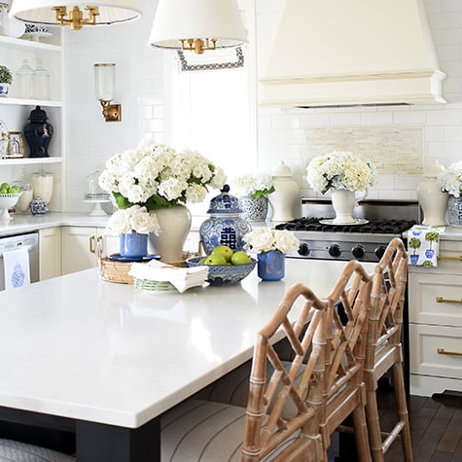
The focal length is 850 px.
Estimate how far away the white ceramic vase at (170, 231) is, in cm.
314.6
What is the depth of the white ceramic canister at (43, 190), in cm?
641.8
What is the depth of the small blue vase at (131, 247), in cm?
318.2
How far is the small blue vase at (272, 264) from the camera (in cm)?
315.2
